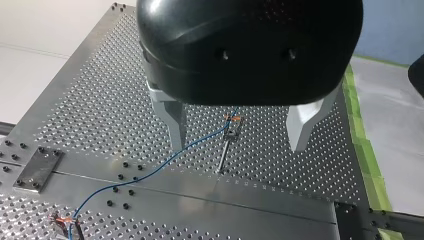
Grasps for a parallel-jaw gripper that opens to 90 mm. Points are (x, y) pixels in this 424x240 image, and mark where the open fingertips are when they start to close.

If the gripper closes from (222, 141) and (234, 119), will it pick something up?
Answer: Yes

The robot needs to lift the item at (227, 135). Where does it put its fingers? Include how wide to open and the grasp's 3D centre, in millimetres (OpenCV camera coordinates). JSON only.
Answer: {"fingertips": [[219, 119], [245, 140]], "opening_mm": 68, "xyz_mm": [31, 1, 570]}

